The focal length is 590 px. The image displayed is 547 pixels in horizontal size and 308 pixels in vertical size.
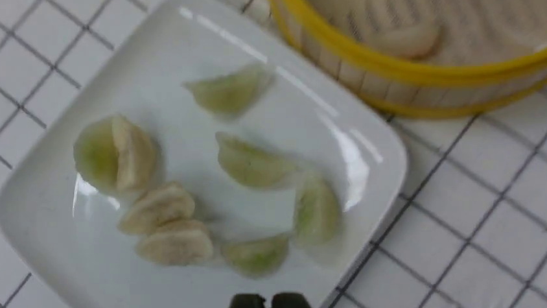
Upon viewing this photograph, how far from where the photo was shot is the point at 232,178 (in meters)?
0.43

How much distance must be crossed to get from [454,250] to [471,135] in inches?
3.30

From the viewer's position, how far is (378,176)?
1.362ft

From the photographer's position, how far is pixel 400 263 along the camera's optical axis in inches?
16.21

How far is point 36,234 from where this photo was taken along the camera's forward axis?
0.43 m

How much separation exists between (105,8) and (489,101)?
30.8cm

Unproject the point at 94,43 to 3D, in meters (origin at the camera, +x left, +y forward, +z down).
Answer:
(0.146, 0.482, -0.090)

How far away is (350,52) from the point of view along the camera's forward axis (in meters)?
0.38

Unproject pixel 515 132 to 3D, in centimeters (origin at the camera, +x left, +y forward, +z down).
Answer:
(-17.2, 42.9, -1.5)

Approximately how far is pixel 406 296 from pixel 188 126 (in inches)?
7.87

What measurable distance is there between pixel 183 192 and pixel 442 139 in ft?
0.62

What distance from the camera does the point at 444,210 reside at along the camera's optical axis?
41.9cm

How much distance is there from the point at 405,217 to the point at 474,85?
0.10 m

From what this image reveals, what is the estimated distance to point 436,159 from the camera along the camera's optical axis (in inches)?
16.88

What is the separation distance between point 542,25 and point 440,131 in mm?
94

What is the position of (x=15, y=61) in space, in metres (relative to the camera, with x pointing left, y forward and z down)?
(0.213, 0.483, -0.077)

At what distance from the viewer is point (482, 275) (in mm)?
406

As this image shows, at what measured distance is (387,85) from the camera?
396 mm
